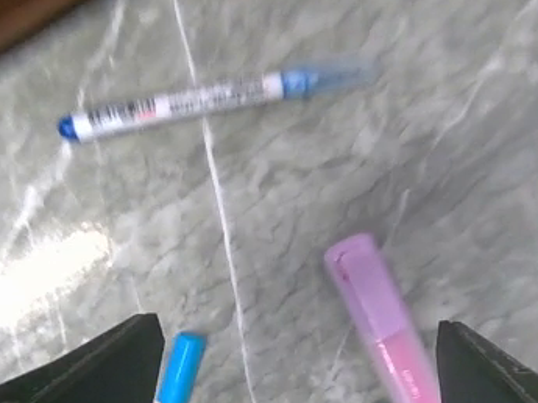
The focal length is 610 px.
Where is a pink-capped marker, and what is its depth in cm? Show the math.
Position in the image: (357, 269)
Edge pixels: (376, 369), (422, 347)
Apparent size = sqrt((422 - 376)^2 + (369 - 347)^2) = 51 px
Real size: about 2.4 cm
Depth = focal length * real size / apparent size = 610 * 2.4 / 51 = 28.7 cm
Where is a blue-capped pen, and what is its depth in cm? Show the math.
Position in the image: (304, 82)
Edge pixels: (60, 130), (374, 67)
Apparent size = sqrt((374 - 60)^2 + (130 - 67)^2) = 320 px
Real size: about 13.6 cm
Depth = focal length * real size / apparent size = 610 * 13.6 / 320 = 25.9 cm
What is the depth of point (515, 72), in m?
0.285
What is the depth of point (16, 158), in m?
0.252
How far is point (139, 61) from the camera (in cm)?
25.8
